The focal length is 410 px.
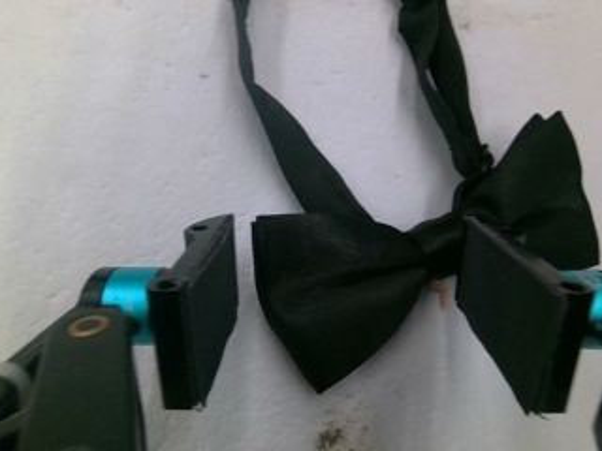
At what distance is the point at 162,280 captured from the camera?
2.69 inches

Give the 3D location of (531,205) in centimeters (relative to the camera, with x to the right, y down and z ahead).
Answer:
(5.5, -0.5, 9.6)

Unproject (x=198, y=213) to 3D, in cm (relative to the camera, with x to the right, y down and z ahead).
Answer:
(-2.9, -0.3, 11.7)

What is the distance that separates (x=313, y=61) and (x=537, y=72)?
0.255 feet

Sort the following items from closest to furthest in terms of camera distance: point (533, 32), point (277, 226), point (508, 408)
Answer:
point (277, 226) < point (508, 408) < point (533, 32)

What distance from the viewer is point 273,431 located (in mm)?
107

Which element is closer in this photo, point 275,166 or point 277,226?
point 277,226

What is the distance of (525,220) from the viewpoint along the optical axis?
96 millimetres

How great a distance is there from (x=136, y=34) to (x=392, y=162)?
88mm

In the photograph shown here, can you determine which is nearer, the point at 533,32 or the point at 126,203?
the point at 126,203

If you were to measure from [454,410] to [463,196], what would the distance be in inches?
2.37

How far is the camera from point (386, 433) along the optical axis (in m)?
0.11

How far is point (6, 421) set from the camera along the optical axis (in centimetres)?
5.7

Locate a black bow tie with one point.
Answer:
(333, 282)

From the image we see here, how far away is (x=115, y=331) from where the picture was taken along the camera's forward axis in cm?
6.2

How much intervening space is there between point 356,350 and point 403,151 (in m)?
0.06

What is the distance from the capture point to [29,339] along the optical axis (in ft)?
0.35

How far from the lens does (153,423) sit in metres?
0.10
